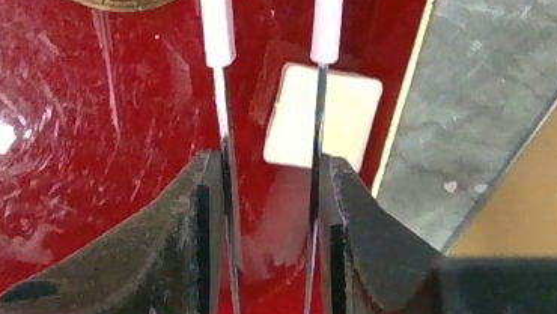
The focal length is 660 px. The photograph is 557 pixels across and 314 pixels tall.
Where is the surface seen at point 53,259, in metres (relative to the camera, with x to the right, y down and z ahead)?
(-0.065, 0.029, 0.197)

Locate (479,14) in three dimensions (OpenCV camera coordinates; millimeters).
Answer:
(60, -43, 190)

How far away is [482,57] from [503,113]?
20 millimetres

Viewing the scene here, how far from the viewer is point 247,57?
0.181 meters

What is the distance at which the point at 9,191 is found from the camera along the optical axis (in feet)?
0.612

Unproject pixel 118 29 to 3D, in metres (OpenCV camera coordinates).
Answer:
(-0.043, -0.034, 0.174)

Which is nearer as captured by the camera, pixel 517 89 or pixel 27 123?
pixel 27 123

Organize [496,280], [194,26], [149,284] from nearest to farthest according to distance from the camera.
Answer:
[496,280] < [149,284] < [194,26]

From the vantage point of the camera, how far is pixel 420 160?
20.6 centimetres

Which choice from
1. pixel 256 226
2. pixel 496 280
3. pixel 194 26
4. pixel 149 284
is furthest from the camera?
pixel 256 226

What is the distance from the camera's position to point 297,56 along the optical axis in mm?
183

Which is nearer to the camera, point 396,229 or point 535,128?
point 396,229

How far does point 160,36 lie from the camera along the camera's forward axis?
0.577ft

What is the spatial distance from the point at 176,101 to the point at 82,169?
33 millimetres

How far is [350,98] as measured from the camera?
0.173 meters

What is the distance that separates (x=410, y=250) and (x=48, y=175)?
0.417 ft

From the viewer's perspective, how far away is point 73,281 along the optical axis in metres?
0.080

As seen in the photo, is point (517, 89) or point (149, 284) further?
point (517, 89)

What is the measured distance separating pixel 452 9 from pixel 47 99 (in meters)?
0.118

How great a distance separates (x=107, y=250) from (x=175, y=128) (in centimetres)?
9.5

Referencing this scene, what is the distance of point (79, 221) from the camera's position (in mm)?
193

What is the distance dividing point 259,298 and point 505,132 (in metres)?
0.093

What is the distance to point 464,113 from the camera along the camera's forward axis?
202mm
